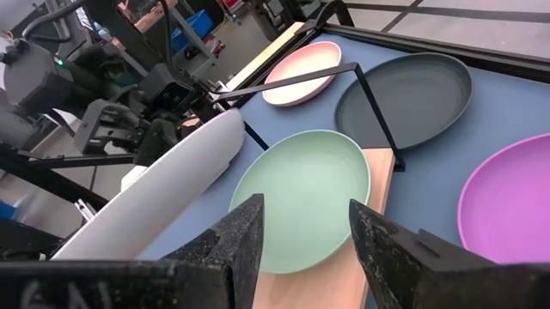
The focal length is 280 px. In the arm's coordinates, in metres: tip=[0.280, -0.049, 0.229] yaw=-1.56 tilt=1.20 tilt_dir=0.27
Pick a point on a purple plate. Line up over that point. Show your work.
Purple plate: at (504, 196)
Spot straight below the gripper: below the image
Gap right in the image ≈ 0.107 m
Gap up in the image ≈ 0.098 m
Image right, in the arm's axes = (cos(yaw), sin(yaw)) = (cos(-1.56), sin(-1.56)) = (0.011, -1.000)
Image up, in the arm's axes = (-sin(yaw), cos(yaw)) = (1.000, 0.011)
Move = gap right · image right + gap up · image up = 0.107 · (0.011, -1.000) + 0.098 · (1.000, 0.011) = (0.099, -0.106) m
New position = tip + move = (0.280, -0.049) + (0.099, -0.106) = (0.379, -0.155) m
Length of the move = √(0.099² + (-0.106)²) = 0.145 m
Lined up already (within 0.02 m)? 0.145 ≥ 0.02, so no
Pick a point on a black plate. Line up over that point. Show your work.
Black plate: at (421, 82)
Spot straight below the gripper: below the image
Gap right in the image ≈ 0.101 m
Gap up in the image ≈ 0.310 m
Image right, in the arm's axes = (cos(yaw), sin(yaw)) = (cos(-1.56), sin(-1.56)) = (0.011, -1.000)
Image up, in the arm's axes = (-sin(yaw), cos(yaw)) = (1.000, 0.011)
Move = gap right · image right + gap up · image up = 0.101 · (0.011, -1.000) + 0.310 · (1.000, 0.011) = (0.311, -0.098) m
New position = tip + move = (0.280, -0.049) + (0.311, -0.098) = (0.591, -0.147) m
Length of the move = √(0.311² + (-0.098)²) = 0.326 m
Lined up already (within 0.02 m)? 0.326 ≥ 0.02, so no
